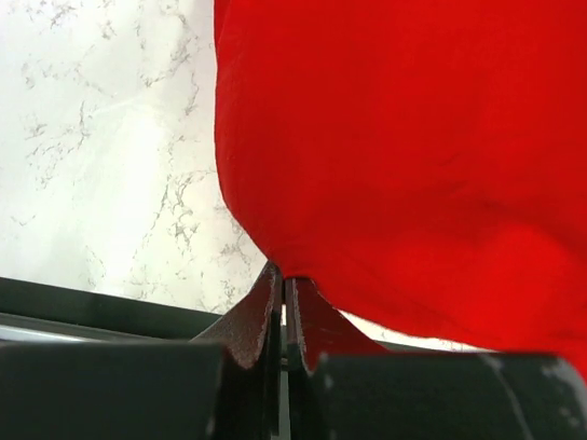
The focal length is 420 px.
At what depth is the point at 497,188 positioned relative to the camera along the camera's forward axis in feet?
1.118

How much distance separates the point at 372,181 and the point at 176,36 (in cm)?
17.0

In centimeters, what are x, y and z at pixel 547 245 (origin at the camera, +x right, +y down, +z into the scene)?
(21.5, 2.1, 35.8)

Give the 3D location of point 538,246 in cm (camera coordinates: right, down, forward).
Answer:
(20.7, 2.2, 35.6)

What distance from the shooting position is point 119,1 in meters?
0.272

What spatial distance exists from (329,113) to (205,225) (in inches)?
4.66

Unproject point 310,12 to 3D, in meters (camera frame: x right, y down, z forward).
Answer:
(0.011, -0.136, 0.275)

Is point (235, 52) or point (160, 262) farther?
point (160, 262)

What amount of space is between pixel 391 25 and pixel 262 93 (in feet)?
0.359

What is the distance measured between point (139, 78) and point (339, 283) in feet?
0.659

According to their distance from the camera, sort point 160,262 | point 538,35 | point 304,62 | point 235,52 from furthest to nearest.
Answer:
1. point 538,35
2. point 160,262
3. point 304,62
4. point 235,52

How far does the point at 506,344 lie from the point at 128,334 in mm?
307

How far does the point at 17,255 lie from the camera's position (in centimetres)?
28.3

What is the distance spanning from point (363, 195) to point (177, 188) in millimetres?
134

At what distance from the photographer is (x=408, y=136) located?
0.316 metres

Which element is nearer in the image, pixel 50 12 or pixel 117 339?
pixel 50 12

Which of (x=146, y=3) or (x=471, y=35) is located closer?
(x=146, y=3)

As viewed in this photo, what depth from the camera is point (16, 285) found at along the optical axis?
288mm

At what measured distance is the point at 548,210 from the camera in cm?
35.3

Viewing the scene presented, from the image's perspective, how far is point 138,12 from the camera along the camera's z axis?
10.86 inches

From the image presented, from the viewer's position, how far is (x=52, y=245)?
0.939ft

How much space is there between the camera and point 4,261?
0.281 meters

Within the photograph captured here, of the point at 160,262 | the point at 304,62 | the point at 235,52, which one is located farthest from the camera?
the point at 160,262
